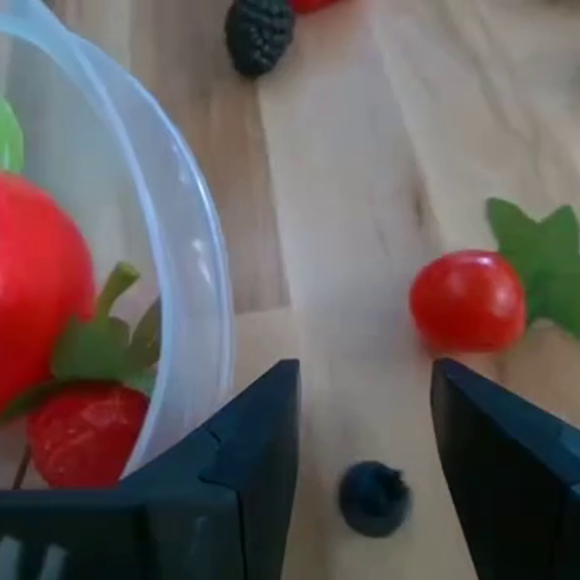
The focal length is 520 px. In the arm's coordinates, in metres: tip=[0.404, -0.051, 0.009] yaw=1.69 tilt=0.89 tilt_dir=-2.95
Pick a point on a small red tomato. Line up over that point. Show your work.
Small red tomato: at (469, 302)
Where the gripper would land: (374, 404)
Offset right in the picture: about 0.021 m
Offset up in the picture: about 0.017 m
Picture right, in the arm's axes = (cos(yaw), sin(yaw)) = (cos(1.69), sin(1.69)) = (-0.119, 0.993)
Picture up, in the arm's axes = (-sin(yaw), cos(yaw)) = (-0.993, -0.119)
Move = offset right * picture right + offset up * picture up = 0.021 * (-0.119, 0.993) + 0.017 * (-0.993, -0.119) = (-0.019, 0.019) m
New position = tip + move = (0.404, -0.051) + (-0.019, 0.019) = (0.385, -0.032) m
Distance to move = sqrt((-0.019)^2 + 0.019^2) = 0.027 m
Already lined up (within 0.02 m)? 0.027 >= 0.02, so no
